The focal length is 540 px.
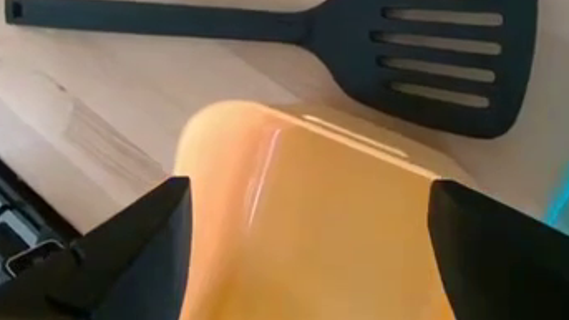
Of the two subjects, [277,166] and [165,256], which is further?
[277,166]

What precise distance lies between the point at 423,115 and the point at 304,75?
0.246ft

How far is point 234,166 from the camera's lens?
0.30 m

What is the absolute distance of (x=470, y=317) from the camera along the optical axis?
0.09 m

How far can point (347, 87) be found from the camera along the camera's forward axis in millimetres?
281

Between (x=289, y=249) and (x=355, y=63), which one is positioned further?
(x=289, y=249)

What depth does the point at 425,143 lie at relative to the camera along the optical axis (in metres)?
0.28

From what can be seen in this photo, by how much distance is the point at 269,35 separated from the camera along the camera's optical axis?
29.2 cm

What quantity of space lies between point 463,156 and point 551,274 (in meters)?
0.21

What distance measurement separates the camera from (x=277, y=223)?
32.6 cm

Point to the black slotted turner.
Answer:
[286, 22]

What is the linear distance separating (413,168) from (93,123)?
0.25 meters

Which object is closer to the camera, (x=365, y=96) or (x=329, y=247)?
(x=365, y=96)

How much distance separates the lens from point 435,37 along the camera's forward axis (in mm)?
245

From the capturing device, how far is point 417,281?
0.982 ft

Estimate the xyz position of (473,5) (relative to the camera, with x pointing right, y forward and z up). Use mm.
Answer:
(81, 229, 66)

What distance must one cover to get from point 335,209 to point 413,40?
0.347ft

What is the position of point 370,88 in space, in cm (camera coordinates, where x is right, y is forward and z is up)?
(4.4, 27.3, 3.7)
